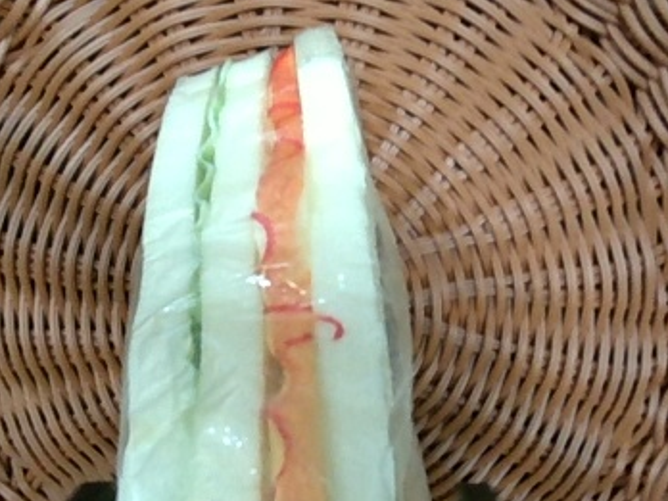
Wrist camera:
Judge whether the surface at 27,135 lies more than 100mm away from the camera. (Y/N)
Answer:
Y
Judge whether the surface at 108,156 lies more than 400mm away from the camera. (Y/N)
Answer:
N
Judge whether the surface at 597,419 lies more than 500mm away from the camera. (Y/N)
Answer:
N
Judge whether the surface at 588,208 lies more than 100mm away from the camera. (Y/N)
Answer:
Y
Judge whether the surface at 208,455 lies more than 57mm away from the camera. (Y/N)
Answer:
Y
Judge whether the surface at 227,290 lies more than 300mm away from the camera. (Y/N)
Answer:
N
